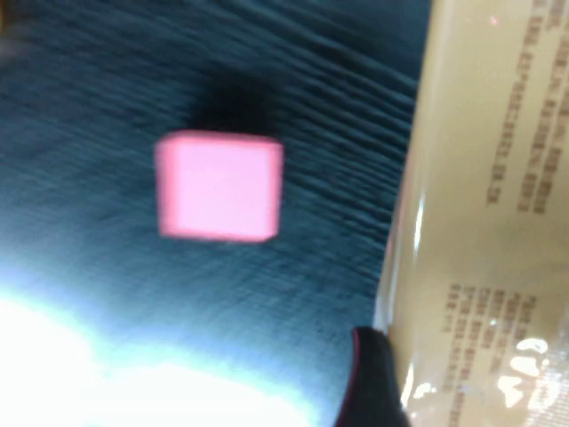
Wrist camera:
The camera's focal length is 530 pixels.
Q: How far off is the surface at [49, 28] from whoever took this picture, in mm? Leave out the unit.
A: 207
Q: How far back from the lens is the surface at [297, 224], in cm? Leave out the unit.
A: 23.8
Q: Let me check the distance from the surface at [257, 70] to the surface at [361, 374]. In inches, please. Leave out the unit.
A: 6.0
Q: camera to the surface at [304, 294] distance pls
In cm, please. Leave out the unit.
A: 25.0
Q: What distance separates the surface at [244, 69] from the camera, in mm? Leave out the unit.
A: 217
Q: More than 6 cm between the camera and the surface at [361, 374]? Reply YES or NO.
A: YES
